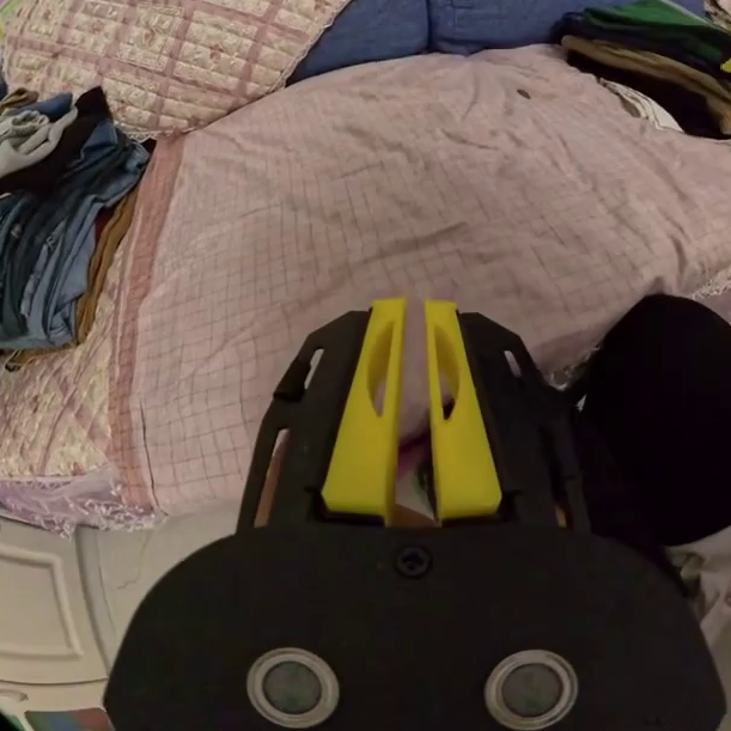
**Question:** how far away is the point at (170, 119) from the point at (190, 72)
Use cm.
**Answer:** 13.6 cm

**Question:** Could you estimate how far the point at (712, 320) is from the camera, in cm?
**Answer:** 24.1 cm

**Question:** does the point at (513, 303) exceed 60 cm in distance from the camera
True or false?
**Answer:** false

**Question:** Which of the point at (259, 278) and the point at (335, 151) is the camera farther from?
**Answer:** the point at (335, 151)

